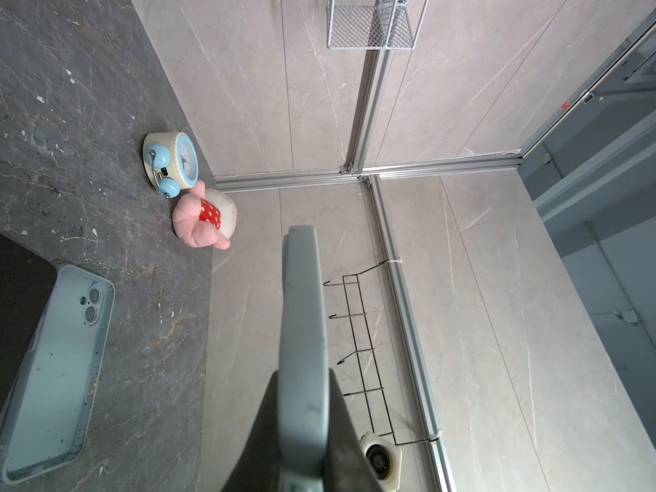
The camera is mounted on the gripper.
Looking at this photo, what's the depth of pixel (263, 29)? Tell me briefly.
From where the picture was taken, pixel (263, 29) is about 0.465 meters away.
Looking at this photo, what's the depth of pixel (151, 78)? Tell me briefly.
From where the picture was taken, pixel (151, 78) is about 0.415 meters away.
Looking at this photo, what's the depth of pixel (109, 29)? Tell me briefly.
From where the picture was taken, pixel (109, 29) is about 0.315 meters away.
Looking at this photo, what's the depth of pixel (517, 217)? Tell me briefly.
From where the picture was taken, pixel (517, 217) is about 0.856 meters away.
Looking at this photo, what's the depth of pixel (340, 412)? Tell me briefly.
From where the picture was taken, pixel (340, 412) is about 0.074 meters away.
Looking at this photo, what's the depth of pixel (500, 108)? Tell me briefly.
From where the picture was taken, pixel (500, 108) is about 0.726 meters away.
